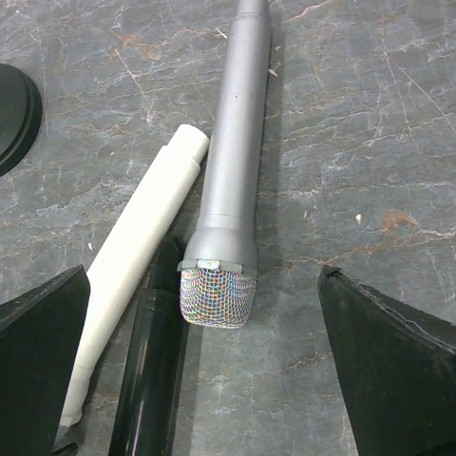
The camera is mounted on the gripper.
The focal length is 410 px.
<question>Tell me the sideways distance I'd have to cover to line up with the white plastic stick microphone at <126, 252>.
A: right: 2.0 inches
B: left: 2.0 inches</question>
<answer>B</answer>
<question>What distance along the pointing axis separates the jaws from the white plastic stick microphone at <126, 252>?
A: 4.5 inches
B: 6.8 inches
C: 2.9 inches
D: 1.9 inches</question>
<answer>C</answer>
